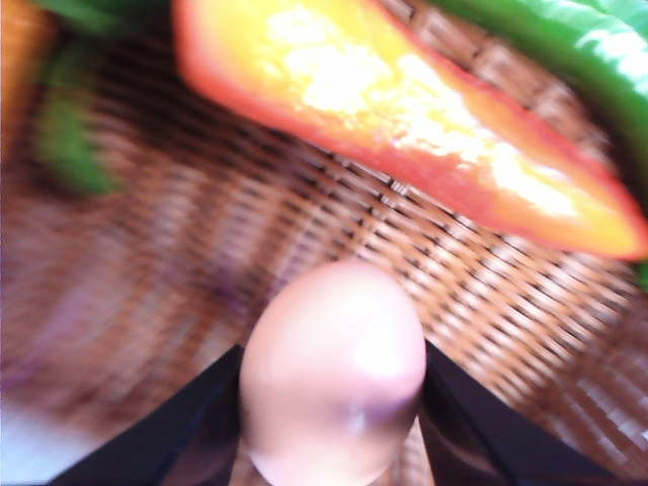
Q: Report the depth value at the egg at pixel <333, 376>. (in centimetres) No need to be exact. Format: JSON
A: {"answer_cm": 8}
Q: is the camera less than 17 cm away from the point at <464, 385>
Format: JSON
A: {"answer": true}
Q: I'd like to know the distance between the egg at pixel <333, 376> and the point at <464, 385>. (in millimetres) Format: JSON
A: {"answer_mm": 32}
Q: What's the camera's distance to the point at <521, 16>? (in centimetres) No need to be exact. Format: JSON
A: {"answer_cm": 10}
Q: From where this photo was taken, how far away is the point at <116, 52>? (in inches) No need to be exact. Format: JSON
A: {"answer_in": 5}
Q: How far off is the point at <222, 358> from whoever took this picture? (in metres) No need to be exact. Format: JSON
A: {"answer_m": 0.11}
